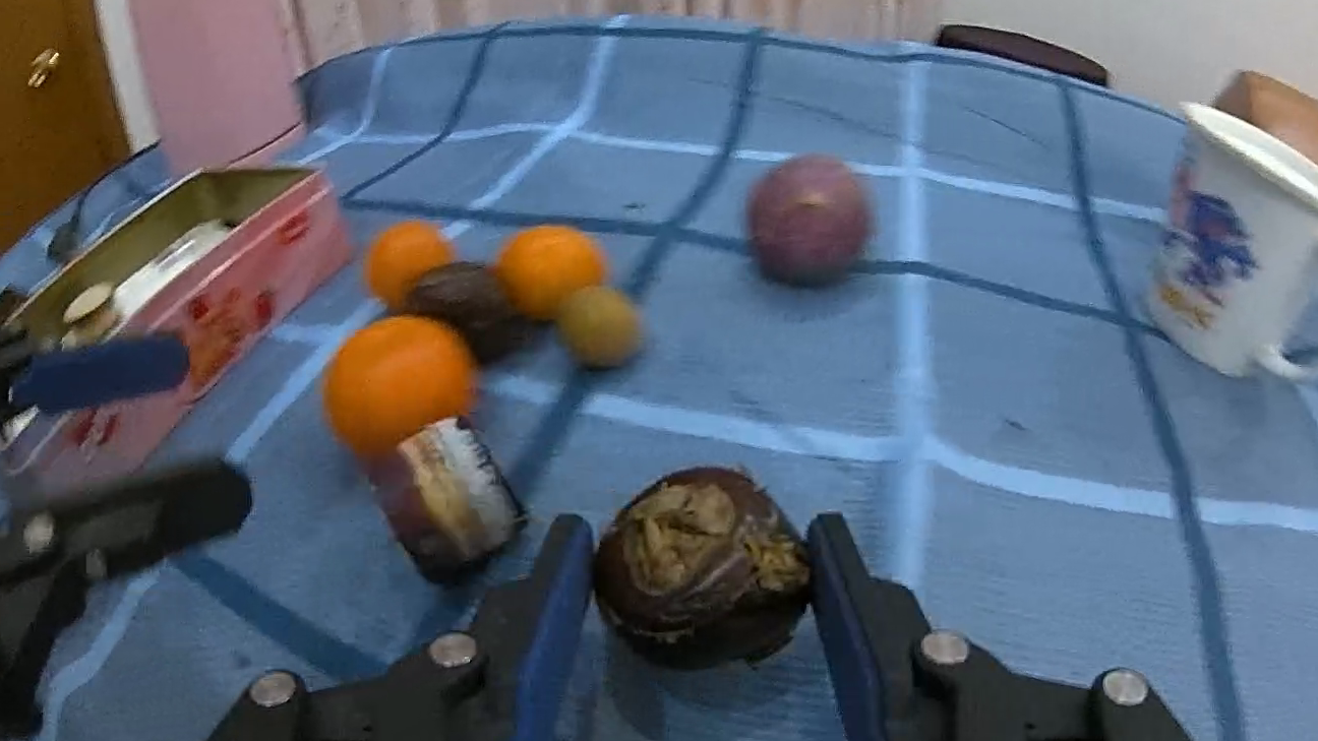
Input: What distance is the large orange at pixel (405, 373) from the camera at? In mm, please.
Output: about 157 millimetres
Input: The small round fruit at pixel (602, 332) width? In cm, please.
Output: about 2.5 centimetres
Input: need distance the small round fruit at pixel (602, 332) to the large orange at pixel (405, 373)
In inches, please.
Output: about 2.5 inches
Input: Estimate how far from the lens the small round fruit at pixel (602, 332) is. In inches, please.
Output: about 7.7 inches
